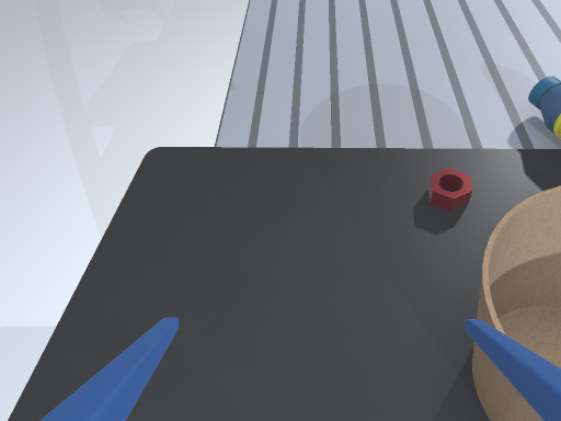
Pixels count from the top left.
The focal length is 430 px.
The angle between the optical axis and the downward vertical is 41°.
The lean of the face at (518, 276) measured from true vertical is 8°.
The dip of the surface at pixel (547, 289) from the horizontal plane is 82°.
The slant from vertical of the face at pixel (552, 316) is 90°.
